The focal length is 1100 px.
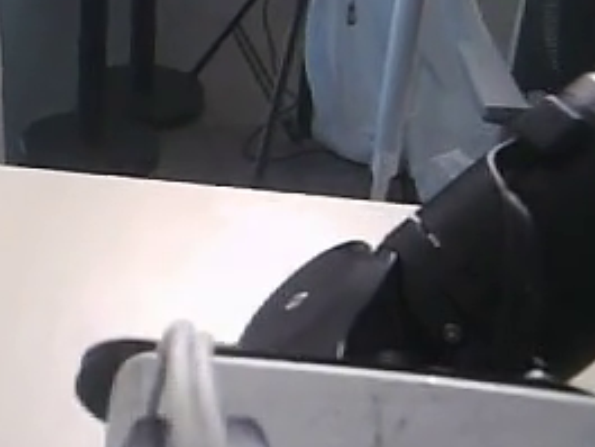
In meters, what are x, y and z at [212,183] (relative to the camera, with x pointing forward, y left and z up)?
(2.345, 0.182, 0.086)

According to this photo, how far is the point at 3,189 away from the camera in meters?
0.836

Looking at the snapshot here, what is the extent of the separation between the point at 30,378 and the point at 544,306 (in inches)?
16.56

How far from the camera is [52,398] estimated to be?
2.099 feet

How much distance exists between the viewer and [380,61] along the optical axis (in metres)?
2.171

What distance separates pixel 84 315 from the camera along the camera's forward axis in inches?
27.96

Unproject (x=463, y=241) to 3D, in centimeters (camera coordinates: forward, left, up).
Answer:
(31.0, -4.5, -0.5)

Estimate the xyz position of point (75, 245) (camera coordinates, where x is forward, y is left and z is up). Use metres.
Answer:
(0.781, 0.159, -0.016)

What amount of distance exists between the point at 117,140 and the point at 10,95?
0.314 meters

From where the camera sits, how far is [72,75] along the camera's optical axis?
2634 millimetres

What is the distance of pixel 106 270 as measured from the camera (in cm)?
75.8

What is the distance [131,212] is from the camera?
82.8 centimetres

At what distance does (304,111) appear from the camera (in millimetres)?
2481

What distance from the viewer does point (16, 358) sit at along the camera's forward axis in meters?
0.667
